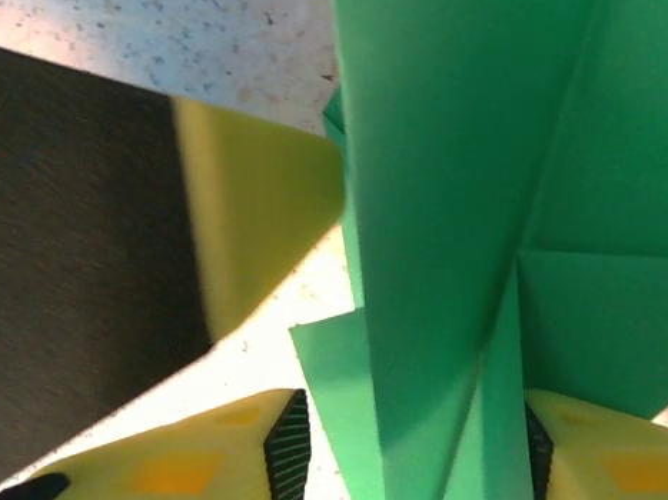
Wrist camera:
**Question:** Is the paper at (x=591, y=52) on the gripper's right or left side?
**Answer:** right

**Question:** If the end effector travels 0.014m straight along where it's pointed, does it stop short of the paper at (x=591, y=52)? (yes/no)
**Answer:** yes

